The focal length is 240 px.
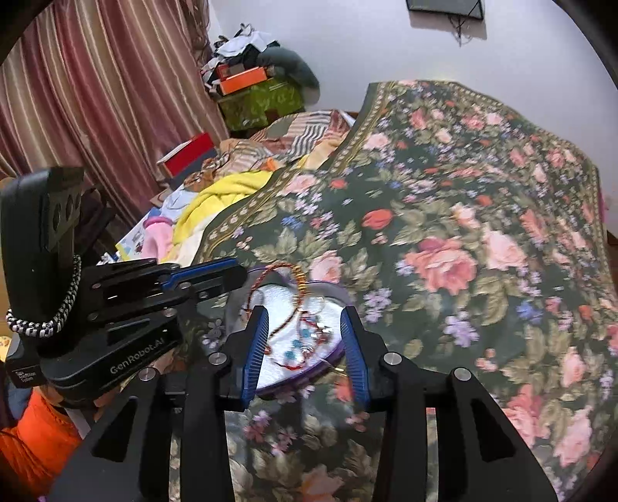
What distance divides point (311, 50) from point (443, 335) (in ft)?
5.630

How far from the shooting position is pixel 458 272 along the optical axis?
0.542ft

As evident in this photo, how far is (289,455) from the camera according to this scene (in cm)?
12.8

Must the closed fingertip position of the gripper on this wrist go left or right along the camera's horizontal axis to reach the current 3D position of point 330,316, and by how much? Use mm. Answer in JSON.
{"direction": "right", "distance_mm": 20}

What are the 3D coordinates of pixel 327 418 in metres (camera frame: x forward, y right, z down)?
(0.143, 0.019, 0.118)

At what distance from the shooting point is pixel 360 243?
22.0cm

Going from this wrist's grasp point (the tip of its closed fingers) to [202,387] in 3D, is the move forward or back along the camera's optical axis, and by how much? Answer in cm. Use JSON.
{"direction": "back", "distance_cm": 7.1}

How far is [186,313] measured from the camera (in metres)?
0.119

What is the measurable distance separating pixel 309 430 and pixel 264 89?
62.44 inches

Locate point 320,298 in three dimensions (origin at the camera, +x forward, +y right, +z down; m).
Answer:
(0.181, 0.015, 0.033)

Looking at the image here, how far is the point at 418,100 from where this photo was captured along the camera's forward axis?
445 millimetres

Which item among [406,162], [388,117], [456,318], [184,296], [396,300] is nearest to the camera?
[184,296]

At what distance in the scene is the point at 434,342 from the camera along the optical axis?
0.148 m

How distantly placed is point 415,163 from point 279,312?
0.399 m

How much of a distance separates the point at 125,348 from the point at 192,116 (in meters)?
1.797

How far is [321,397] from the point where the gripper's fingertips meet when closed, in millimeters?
75

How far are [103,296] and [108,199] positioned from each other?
1618 mm

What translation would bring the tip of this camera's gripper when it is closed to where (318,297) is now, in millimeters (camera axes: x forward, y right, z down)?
(53, 12, -4)

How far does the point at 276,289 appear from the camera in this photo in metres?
0.198

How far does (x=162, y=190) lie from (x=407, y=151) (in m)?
1.610

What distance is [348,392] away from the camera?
15.4cm

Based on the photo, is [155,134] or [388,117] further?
[155,134]

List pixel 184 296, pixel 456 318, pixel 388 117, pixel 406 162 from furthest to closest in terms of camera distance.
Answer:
1. pixel 388 117
2. pixel 406 162
3. pixel 456 318
4. pixel 184 296

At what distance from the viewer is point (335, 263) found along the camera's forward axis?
0.221 meters

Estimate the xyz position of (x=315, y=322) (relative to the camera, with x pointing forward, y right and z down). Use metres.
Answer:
(0.172, 0.011, 0.049)

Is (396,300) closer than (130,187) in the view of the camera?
Yes
